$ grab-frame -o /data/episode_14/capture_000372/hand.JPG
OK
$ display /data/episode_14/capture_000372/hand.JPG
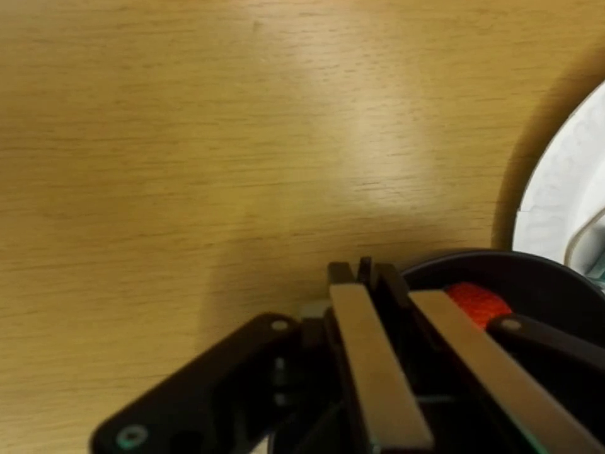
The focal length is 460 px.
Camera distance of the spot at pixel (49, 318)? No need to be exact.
Close to 8in.
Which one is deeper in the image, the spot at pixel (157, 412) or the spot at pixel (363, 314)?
It would be the spot at pixel (363, 314).
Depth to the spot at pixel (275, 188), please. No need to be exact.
9in.
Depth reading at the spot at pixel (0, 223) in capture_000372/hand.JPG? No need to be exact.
Around 8in.
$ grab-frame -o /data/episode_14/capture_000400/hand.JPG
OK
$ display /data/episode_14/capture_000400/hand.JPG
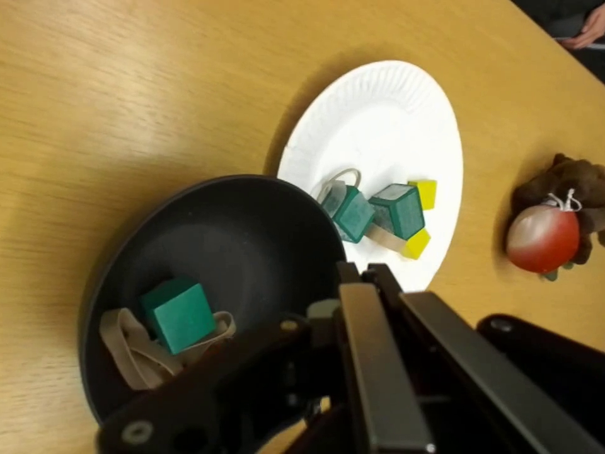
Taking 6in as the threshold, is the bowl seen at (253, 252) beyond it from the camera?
Yes.
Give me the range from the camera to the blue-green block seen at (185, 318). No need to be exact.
I'd say 10in.
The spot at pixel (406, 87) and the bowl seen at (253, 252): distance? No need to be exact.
They're about 7in apart.
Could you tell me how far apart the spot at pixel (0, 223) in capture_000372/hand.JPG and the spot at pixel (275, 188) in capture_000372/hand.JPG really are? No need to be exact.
Looks like 5in.
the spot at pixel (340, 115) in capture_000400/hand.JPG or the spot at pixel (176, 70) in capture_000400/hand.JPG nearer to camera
That's the spot at pixel (176, 70) in capture_000400/hand.JPG.
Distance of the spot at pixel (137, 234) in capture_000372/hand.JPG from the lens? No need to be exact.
About 9in from the camera.
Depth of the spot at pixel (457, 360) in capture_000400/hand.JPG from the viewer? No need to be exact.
It's about 4in away.
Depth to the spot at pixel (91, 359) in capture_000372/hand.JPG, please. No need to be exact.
It's roughly 9in from the lens.
